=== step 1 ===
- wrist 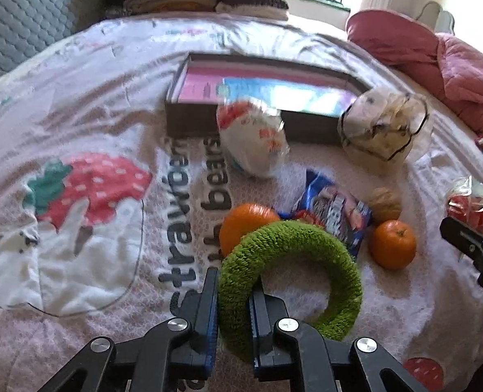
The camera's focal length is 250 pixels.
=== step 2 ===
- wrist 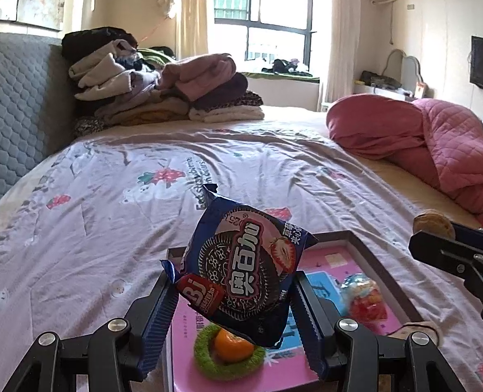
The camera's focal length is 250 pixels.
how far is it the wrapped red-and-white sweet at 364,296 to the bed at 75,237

46.1 cm

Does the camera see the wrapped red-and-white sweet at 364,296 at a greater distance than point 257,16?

No

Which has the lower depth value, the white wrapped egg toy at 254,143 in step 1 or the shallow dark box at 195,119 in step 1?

The white wrapped egg toy

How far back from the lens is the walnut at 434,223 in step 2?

12.1 cm

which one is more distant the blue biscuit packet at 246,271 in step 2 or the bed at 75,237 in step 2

The bed

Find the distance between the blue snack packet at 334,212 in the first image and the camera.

16.3 cm

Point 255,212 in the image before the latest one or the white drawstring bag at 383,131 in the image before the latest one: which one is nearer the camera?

Point 255,212 in the image before the latest one

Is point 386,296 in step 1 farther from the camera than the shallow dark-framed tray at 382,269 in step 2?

No

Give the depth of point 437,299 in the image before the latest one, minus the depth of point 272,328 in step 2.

4.1 cm

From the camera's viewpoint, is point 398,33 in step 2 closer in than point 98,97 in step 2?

No

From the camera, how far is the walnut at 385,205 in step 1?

17.6 cm

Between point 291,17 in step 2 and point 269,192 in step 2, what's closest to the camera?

Point 269,192 in step 2

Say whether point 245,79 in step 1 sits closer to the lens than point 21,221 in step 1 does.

No

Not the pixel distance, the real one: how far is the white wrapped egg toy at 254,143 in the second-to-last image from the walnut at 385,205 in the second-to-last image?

11.3 cm

